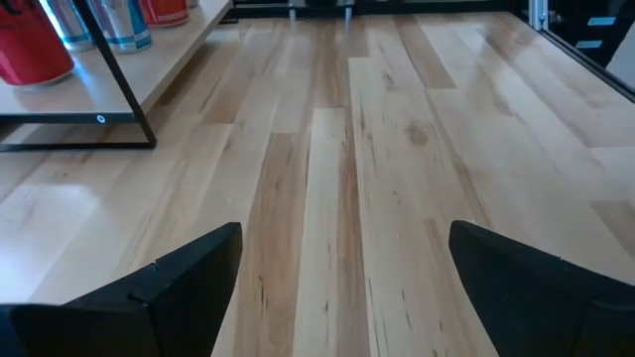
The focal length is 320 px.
Which way to the red can located at [36, 60] from the tool tip, left or right?
left
wrist view, fingers at the red can located at [36, 60], up or down?
up
What's the hand-relative offset to the black frame rail located at [95, 118]?
22.2 cm to the left, then 0.9 cm up, then 20.5 cm forward
